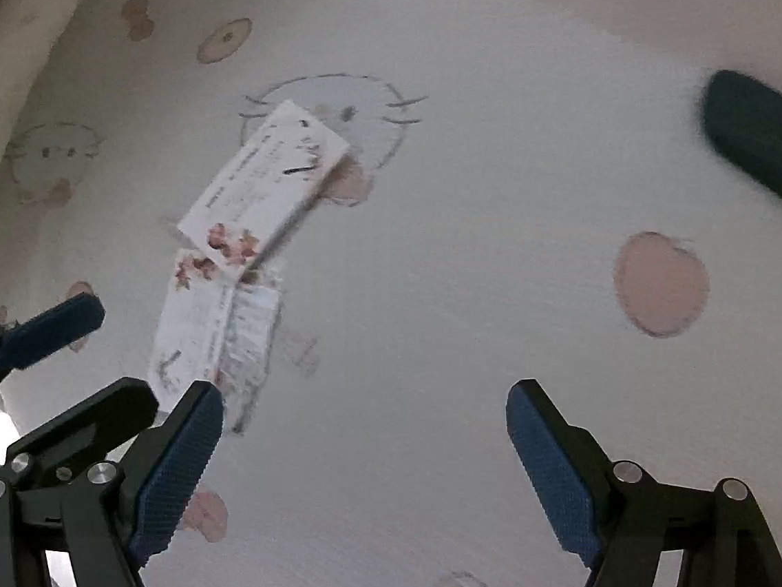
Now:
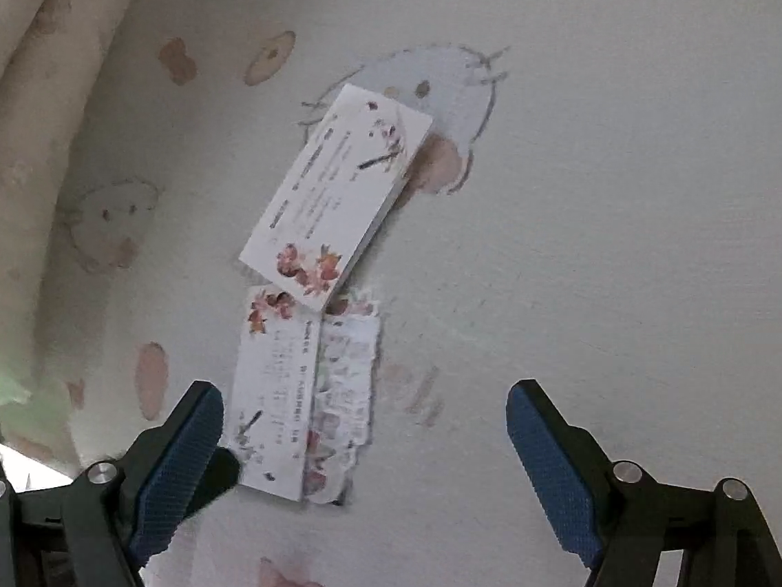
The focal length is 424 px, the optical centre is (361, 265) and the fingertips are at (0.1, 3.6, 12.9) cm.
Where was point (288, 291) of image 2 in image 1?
[212, 258]
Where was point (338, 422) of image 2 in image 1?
[240, 366]
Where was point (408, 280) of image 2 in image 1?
[307, 267]
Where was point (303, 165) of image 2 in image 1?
[241, 160]
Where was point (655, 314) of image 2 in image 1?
[489, 330]
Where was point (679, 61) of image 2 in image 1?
[561, 141]
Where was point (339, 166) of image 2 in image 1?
[268, 168]
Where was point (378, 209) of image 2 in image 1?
[293, 208]
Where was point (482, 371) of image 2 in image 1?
[357, 347]
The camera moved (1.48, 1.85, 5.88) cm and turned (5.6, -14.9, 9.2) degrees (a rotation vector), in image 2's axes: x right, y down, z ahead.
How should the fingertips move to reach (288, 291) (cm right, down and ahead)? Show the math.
In image 1: (212, 258)
Lens distortion: too large to triangulate
Estimated depth ≈ 20.4 cm
Right of the camera = (x - centre x) * depth / focal length = (288 - 361) * 20.4 / 424 = -3.5 cm
Down from the camera = (y - centre y) * depth / focal length = (291 - 265) * 20.4 / 424 = 1.3 cm
From the fingertips = (right, down, depth) - fingertips = (-3.5, 1.3, 20.4) - (0.1, 3.6, 12.9) = (-3.6, -2.3, 7.5) cm
Between the fingers? no
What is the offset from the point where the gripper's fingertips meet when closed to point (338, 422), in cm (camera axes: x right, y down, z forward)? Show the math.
In image 1: (240, 366)
Lens distortion: too large to triangulate
Estimated depth ≈ 18.4 cm
Right of the camera ≈ -1.1 cm
Down from the camera ≈ 7.2 cm
From the fingertips = (right, down, depth) - fingertips = (-1.1, 7.2, 18.4) - (0.1, 3.6, 12.9) = (-1.2, 3.6, 5.5) cm
Between the fingers? no
